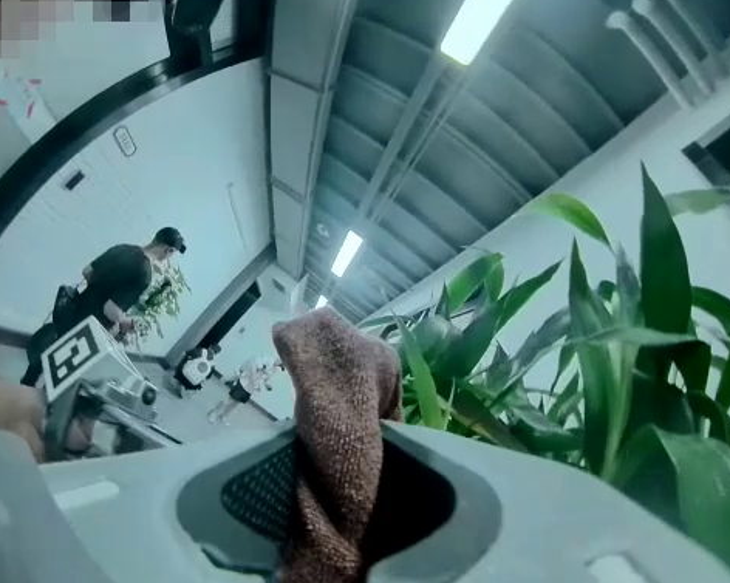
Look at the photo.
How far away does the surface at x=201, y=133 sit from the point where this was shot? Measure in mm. Approximately 1595 mm.
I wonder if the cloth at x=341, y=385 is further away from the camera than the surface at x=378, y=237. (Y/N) N.
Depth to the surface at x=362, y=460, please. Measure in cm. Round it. Approximately 7 cm.
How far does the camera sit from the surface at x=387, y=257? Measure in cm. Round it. Approximately 312 cm.
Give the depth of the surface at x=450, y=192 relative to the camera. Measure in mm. Approximately 1957 mm.
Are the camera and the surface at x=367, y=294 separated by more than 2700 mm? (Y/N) Y.
